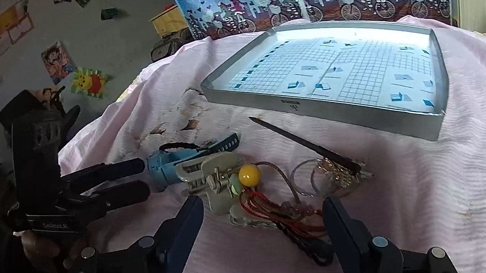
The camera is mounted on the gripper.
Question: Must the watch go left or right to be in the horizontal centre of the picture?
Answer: right

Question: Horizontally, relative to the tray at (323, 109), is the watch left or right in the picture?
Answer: left

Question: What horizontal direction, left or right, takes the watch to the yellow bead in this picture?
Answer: right

